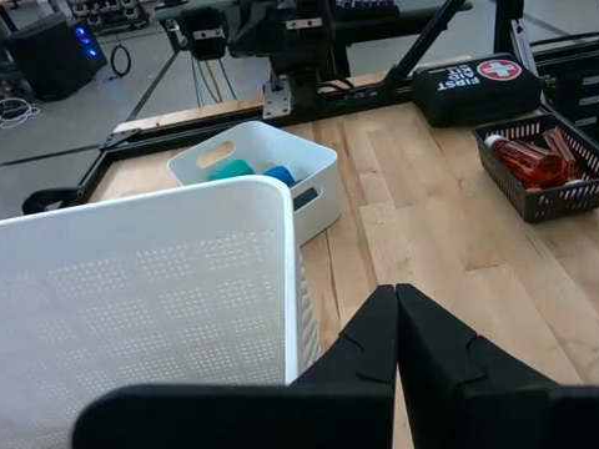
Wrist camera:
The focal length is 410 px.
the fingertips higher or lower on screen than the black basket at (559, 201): lower
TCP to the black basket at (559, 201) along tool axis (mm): 314
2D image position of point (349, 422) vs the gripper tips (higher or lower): lower
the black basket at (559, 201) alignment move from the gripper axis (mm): 201 right, 64 down
